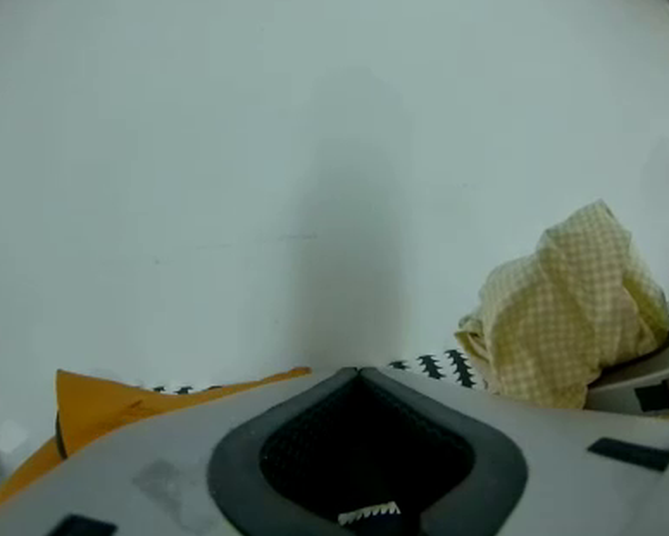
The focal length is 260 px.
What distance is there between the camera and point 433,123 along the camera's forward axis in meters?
0.368

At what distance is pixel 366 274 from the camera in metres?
0.394

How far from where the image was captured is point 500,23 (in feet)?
1.116

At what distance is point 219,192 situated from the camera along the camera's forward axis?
0.368 m

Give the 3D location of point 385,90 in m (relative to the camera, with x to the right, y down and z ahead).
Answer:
(0.080, -0.287, 0.359)

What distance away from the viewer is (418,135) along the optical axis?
0.370m

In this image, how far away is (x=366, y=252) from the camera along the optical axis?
0.389 metres

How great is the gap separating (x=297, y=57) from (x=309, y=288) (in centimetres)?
38.3

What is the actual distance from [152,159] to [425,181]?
17.52 inches

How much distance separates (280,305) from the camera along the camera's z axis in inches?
15.38

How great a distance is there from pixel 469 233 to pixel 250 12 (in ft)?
1.858

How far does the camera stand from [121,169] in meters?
0.355

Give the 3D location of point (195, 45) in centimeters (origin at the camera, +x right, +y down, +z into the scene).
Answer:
(-25.8, -39.2, 34.2)

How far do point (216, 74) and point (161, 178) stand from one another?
198mm

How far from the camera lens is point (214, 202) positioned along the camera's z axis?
368 mm

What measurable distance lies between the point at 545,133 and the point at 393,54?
1.092 feet

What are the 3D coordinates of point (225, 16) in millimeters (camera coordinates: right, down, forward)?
(-212, -458, 336)

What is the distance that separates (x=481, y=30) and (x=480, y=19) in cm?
3.2
